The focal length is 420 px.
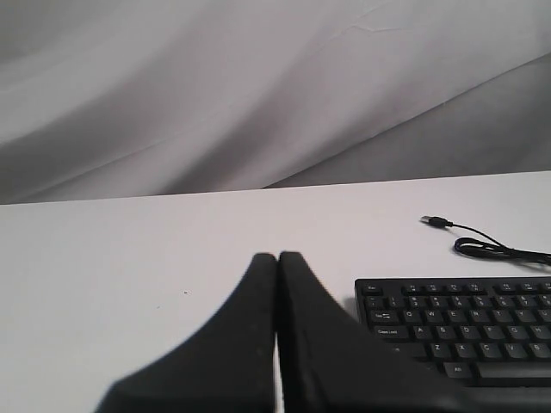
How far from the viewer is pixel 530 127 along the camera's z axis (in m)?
0.775

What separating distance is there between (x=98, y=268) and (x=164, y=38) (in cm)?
34.7

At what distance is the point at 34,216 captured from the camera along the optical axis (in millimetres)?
615

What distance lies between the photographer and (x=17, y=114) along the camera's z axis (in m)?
0.678

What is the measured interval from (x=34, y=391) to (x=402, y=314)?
31.5 cm

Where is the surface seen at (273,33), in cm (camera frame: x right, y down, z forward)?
(-0.1, -23.6, 65.1)

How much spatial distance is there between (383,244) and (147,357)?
28.4 centimetres

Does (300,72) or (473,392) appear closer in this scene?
(473,392)

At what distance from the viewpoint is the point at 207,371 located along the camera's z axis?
6.3 cm

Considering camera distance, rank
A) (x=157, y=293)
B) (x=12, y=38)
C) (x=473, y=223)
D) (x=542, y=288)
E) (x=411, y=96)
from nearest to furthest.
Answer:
(x=542, y=288) < (x=157, y=293) < (x=473, y=223) < (x=12, y=38) < (x=411, y=96)

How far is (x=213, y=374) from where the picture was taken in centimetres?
6.2

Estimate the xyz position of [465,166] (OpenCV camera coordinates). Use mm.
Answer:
(364, -40, 811)

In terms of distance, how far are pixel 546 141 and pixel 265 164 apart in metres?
0.518

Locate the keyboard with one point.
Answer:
[456,319]

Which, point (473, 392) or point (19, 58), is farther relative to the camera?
point (19, 58)

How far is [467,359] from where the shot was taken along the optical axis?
330mm

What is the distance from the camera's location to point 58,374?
1.216 feet

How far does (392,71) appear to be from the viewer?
0.707 m
